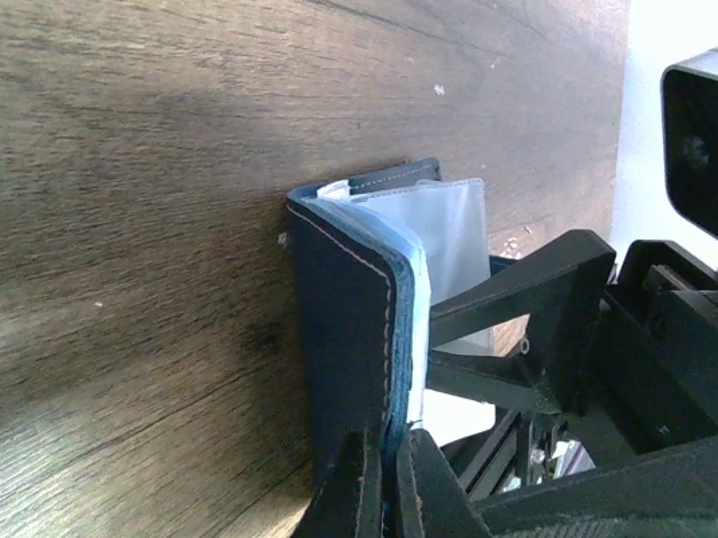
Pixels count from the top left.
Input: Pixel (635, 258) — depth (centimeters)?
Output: That's 16.9 cm.
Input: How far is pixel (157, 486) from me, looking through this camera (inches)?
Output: 4.8 in or so.
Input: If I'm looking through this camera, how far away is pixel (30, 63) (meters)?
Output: About 0.090 m from the camera.
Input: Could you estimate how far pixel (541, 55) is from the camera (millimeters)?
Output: I'd estimate 322 mm.
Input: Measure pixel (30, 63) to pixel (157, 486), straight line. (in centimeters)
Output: Best guess: 9.0 cm.
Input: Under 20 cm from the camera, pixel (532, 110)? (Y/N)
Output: N
